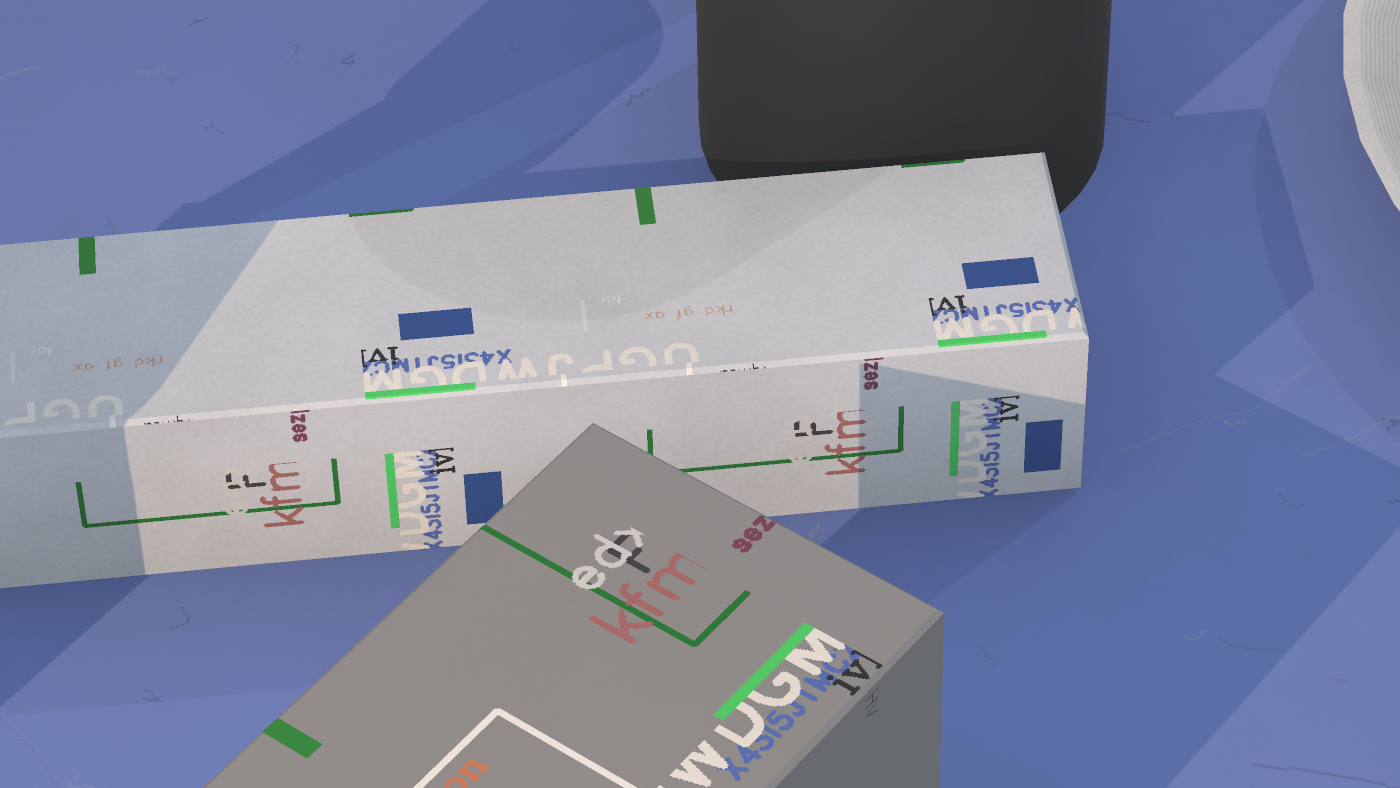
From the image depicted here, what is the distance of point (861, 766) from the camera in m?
0.710

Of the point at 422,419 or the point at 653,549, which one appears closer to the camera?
the point at 653,549

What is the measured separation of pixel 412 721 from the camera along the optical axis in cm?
69.6

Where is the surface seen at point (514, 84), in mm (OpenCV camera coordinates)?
(-34, -56, 897)

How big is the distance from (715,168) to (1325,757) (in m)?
0.167

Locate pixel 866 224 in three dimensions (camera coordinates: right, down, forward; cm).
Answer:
(2.8, -2.8, 81.7)

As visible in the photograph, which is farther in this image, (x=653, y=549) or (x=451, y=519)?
(x=451, y=519)

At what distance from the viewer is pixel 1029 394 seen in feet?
2.644

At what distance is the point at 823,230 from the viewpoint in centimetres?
81.6

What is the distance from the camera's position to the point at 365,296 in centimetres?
80.7

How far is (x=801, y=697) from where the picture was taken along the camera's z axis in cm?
69.8

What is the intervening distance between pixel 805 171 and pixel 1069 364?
0.074m

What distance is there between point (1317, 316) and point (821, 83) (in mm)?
96

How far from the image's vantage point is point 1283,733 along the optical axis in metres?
0.786

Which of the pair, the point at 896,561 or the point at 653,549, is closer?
the point at 653,549

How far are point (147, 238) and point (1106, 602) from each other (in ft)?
0.555

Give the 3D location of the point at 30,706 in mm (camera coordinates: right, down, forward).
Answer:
(-108, 50, 794)

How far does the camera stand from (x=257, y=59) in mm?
903

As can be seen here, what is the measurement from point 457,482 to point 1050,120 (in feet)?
0.414

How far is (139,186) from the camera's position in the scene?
0.880m

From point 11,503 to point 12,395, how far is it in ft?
0.060
